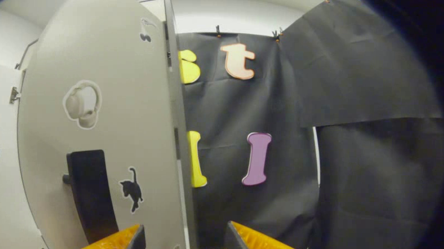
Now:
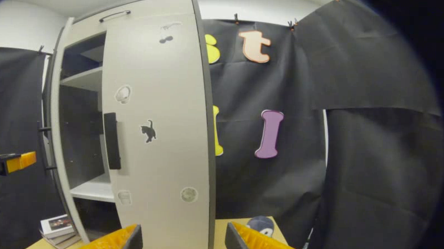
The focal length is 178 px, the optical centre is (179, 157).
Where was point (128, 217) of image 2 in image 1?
out of view
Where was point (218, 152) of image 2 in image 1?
[200, 182]
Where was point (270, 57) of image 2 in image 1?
[254, 73]
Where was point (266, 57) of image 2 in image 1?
[251, 72]
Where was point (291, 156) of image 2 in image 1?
[280, 179]
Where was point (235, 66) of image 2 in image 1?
[217, 85]
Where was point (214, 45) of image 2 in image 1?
[194, 61]
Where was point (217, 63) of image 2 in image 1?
[196, 82]
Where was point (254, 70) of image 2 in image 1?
[237, 88]
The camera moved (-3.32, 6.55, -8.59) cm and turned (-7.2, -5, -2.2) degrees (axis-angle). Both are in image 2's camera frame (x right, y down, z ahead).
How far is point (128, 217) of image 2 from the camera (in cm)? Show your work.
In image 1: out of view, so can't triangulate
Depth by eye ≈ 46.5 cm
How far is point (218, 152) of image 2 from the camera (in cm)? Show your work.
In image 1: (200, 182)
Lens distortion: small
Without the rotation = (200, 182) rotated by (7.2, 5, 2.2) degrees = (215, 161)
Disparity in y = 161 - 152 = 9 px, too small to triangulate
Depth by eye ≈ 95.2 cm
